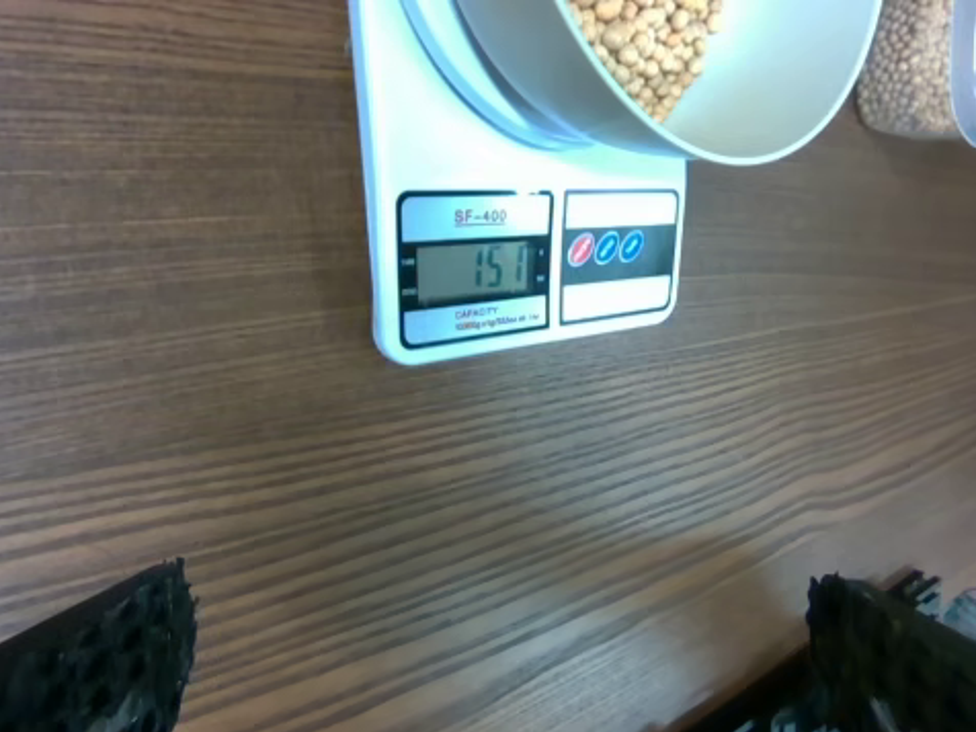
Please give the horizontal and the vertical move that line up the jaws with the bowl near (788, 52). Shift it 3.9 in right and 2.8 in up.
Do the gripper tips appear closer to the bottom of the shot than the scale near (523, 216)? Yes.
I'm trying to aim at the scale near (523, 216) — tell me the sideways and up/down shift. Slide 0.1 in right and 0.5 in up.
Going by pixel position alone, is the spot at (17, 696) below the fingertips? Yes.
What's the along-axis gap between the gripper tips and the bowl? Looks like 7.8 in.
